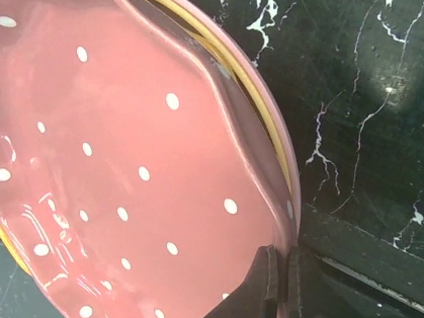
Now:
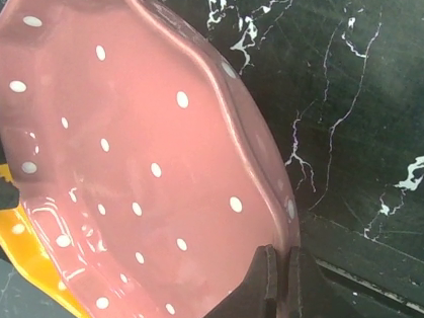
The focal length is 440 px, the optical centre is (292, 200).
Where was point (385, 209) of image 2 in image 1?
[418, 217]
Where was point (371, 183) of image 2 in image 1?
[404, 188]
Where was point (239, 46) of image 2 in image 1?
[256, 25]
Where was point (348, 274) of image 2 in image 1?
[372, 282]
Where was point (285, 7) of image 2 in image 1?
out of view
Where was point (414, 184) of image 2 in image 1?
out of view
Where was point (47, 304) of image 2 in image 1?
hidden
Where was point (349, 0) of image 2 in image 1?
out of view
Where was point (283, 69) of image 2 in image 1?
[307, 54]
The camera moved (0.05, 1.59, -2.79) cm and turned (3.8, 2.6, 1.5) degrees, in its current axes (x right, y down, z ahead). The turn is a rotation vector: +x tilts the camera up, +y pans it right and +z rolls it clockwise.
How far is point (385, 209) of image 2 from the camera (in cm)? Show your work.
In image 1: (418, 217)
Lens distortion: small
With the camera's turn undone = (418, 217) rotated by (-3.8, -2.6, -1.5) degrees = (398, 243)
Parallax in y = 243 - 209 = 34 px
Pixels from centre = 243 - 200 = 43 px
Depth = (focal length · move down - pixels from centre · move ahead) / parallax = (440 · 1.59 - 43 · (-2.79)) / 34 = (699.6 - (-119.97)) / 34 = 819.57 / 34 = 24.1 cm
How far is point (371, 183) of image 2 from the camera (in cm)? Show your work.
In image 1: (404, 188)
Lens distortion: small
With the camera's turn undone = (404, 188) rotated by (-3.8, -2.6, -1.5) degrees = (383, 215)
Parallax in y = 215 - 183 = 32 px
Pixels from centre = 215 - 200 = 15 px
Depth = (focal length · move down - pixels from centre · move ahead) / parallax = (440 · 1.59 - 15 · (-2.79)) / 32 = (699.6 - (-41.85)) / 32 = 741.45 / 32 = 23.2 cm
